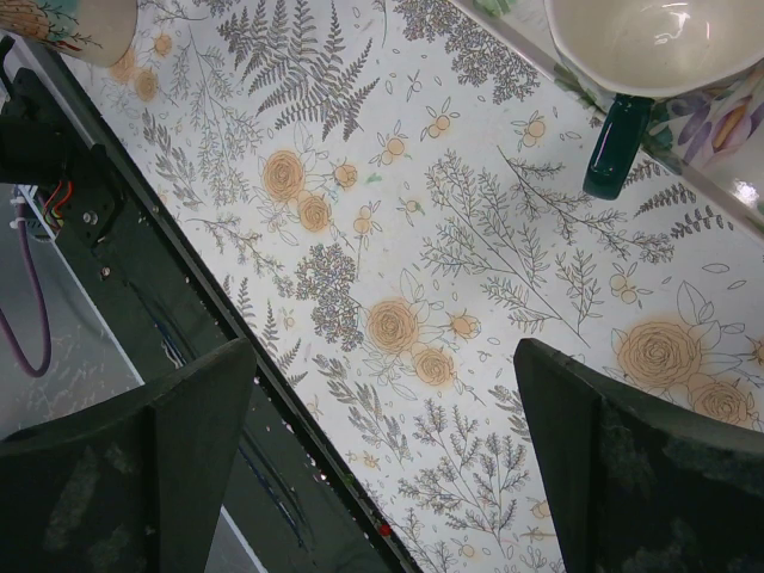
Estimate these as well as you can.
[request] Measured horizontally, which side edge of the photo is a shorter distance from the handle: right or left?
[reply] right
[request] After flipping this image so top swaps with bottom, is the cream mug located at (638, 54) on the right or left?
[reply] right
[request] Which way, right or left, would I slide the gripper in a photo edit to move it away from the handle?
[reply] left
